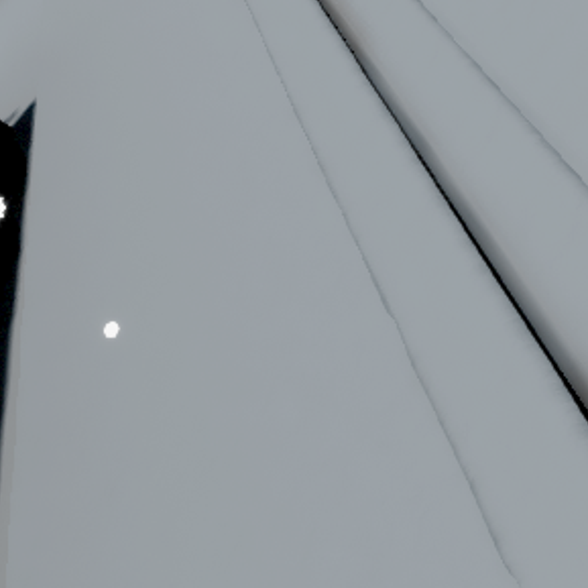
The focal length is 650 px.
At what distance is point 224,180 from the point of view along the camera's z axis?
11.7 feet

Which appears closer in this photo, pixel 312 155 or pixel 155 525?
pixel 155 525

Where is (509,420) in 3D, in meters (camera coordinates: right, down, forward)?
(0.62, 0.37, 1.89)

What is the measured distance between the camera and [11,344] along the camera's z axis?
18.7 ft

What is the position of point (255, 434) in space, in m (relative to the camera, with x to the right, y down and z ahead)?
(-0.16, 0.57, 2.57)

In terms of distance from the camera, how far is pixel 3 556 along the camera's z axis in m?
4.25

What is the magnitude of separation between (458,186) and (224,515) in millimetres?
1614

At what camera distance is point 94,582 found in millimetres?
2789

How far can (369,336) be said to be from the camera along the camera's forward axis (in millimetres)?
2407

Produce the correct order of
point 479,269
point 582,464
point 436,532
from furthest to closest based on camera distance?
point 479,269 → point 436,532 → point 582,464

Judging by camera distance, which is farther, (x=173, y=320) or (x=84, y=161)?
(x=84, y=161)

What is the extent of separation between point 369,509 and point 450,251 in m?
0.92

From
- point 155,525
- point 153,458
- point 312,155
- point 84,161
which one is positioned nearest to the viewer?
point 155,525

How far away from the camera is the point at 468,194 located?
2.65 metres

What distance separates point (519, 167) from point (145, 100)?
10.2ft

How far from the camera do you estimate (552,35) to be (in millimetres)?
2856

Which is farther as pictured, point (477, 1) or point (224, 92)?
point (224, 92)

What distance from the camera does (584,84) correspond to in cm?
264

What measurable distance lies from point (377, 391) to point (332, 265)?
2.12 ft

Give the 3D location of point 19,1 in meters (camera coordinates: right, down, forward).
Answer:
(-5.13, -5.41, 12.14)

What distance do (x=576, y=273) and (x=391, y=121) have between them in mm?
1060

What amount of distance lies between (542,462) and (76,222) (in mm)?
3770

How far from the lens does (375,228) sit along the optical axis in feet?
8.49
